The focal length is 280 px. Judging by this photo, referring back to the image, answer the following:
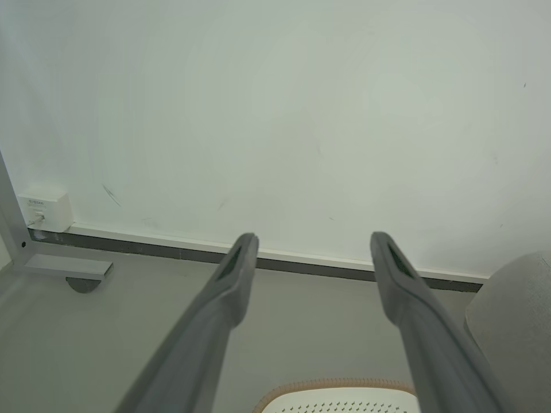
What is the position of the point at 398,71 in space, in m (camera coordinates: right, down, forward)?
(0.247, -0.272, 0.544)

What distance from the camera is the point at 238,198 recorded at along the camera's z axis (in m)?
0.704

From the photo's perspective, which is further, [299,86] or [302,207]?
[302,207]

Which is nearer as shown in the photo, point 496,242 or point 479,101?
point 479,101

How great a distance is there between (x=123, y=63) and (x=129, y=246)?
44.3cm

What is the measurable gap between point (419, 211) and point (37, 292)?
0.924 meters

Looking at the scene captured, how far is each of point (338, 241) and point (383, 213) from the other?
0.468 feet

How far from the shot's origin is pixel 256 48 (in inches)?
21.44

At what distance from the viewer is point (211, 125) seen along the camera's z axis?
0.621 metres

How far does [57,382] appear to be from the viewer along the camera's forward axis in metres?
0.499

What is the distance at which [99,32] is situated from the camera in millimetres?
549

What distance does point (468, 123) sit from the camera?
579 mm

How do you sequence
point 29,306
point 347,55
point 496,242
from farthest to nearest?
1. point 496,242
2. point 29,306
3. point 347,55

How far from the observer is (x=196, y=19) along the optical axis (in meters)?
0.529

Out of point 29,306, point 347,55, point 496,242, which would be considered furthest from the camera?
point 496,242

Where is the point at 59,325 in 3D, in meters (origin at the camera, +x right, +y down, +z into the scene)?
(-0.441, 0.244, 0.593)

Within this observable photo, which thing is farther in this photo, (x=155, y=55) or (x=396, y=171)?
(x=396, y=171)

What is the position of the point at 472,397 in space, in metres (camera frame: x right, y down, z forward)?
(0.038, 0.037, 0.047)

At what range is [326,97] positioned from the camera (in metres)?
0.578

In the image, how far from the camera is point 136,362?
547mm

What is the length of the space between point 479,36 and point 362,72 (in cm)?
23.6

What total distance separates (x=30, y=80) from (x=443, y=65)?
82.8 cm

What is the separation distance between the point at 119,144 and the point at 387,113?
0.588 metres
